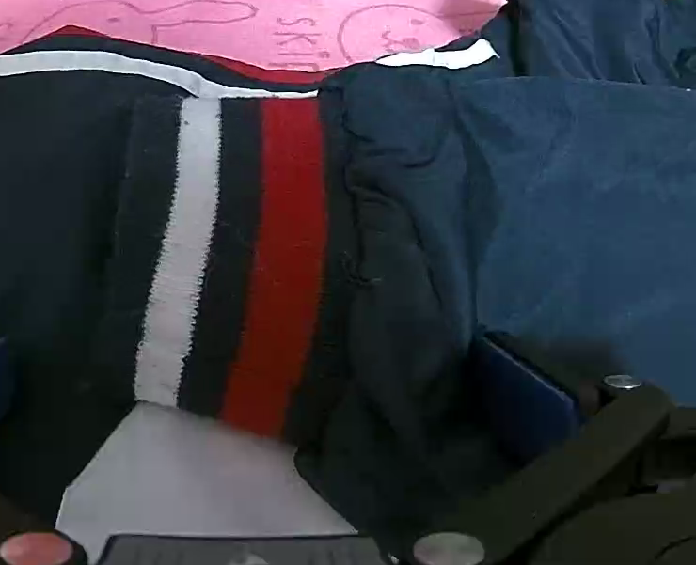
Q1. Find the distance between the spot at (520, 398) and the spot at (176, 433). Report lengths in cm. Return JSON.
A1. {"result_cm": 6.6}

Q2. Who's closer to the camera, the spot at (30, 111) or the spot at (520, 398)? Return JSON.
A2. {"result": "spot at (520, 398)"}

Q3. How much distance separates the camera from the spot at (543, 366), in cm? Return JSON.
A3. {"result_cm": 11.7}

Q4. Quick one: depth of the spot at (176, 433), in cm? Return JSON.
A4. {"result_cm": 13.4}

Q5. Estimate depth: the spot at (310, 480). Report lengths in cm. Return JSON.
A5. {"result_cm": 13.1}

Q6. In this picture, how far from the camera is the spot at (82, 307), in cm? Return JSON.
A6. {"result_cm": 14.8}

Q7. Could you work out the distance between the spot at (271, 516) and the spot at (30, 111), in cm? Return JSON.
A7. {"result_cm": 13.1}

